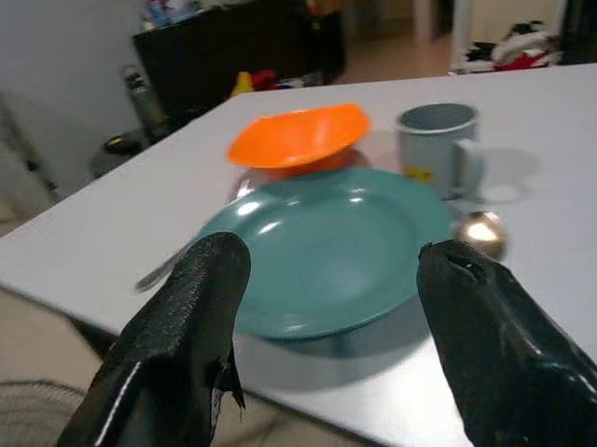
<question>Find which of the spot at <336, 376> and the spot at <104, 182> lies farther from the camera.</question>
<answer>The spot at <104, 182>, it's more distant.</answer>
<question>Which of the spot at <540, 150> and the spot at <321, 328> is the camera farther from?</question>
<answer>The spot at <540, 150>, I'd say.</answer>
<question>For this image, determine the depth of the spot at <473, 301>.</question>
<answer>It's 72 mm away.</answer>
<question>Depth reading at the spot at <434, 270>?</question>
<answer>It's about 91 mm away.</answer>
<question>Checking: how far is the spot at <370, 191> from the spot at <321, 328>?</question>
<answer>~184 mm</answer>
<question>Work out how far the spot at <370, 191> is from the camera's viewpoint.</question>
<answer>About 396 mm.</answer>
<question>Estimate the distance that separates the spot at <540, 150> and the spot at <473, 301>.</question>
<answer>Close to 446 mm.</answer>
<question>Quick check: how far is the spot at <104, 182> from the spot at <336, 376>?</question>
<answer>The distance is about 581 mm.</answer>
